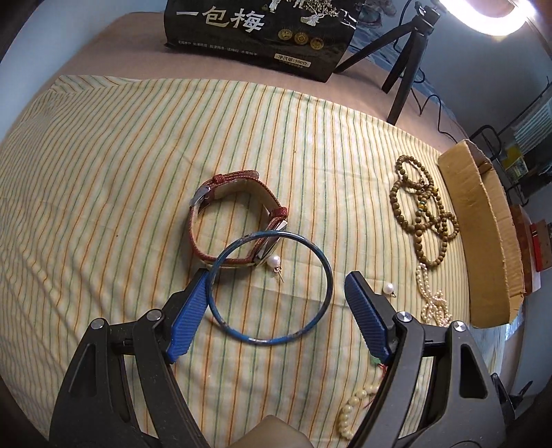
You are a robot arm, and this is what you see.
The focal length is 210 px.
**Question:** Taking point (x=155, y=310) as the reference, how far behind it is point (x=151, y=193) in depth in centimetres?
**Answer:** 6 centimetres

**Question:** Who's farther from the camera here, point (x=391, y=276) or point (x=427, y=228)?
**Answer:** point (x=427, y=228)

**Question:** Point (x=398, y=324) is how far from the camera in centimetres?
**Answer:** 7 centimetres

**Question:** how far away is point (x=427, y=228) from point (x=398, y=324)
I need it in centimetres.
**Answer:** 17 centimetres

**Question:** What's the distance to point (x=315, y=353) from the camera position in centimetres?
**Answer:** 12 centimetres

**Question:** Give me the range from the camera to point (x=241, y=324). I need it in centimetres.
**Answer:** 11 centimetres

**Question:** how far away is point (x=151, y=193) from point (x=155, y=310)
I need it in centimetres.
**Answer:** 8 centimetres

